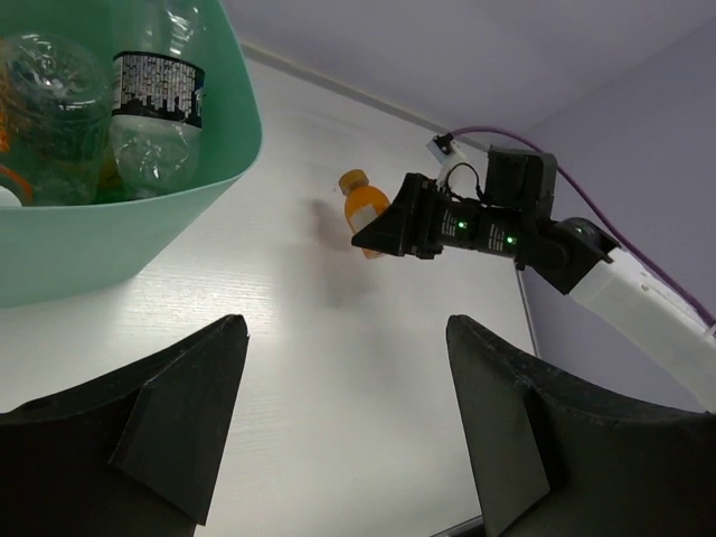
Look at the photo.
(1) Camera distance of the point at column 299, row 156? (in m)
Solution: 0.651 m
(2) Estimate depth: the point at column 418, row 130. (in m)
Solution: 0.865 m
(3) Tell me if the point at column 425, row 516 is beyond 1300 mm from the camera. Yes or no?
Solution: no
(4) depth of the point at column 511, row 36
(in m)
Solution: 0.730 m
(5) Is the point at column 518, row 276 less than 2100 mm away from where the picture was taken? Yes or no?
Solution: yes
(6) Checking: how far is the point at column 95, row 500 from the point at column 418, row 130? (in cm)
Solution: 87.3 cm
